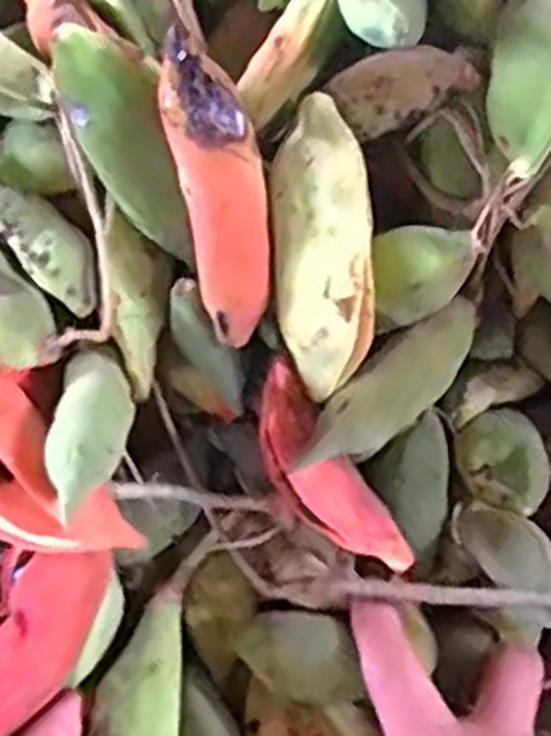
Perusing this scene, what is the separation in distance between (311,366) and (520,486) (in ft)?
0.346

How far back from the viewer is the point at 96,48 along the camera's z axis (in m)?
0.314

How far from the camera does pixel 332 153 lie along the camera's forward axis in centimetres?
32.1

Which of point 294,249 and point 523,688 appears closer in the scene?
point 294,249

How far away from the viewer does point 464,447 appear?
398mm

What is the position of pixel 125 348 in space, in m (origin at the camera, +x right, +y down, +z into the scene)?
(-0.053, -0.008, 0.346)

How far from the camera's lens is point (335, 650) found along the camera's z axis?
382 millimetres

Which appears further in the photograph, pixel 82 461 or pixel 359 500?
pixel 359 500

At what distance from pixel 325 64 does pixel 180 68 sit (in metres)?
0.068

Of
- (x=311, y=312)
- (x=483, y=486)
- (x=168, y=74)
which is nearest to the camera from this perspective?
(x=168, y=74)

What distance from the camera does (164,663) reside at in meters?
0.388

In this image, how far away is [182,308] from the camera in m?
0.353

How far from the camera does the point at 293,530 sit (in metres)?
0.383

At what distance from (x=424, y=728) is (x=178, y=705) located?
0.097 m

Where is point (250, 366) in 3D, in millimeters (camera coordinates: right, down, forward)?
(-10, -1, 394)

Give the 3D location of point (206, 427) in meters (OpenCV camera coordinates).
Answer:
(-0.030, 0.026, 0.437)

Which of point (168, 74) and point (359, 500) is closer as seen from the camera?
point (168, 74)

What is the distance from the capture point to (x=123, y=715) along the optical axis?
1.243ft

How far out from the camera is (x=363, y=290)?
327mm

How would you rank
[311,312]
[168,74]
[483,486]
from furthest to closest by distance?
[483,486] → [311,312] → [168,74]

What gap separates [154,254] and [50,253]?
3.8 centimetres

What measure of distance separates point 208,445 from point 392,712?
0.141 meters

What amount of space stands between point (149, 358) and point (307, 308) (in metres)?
0.064
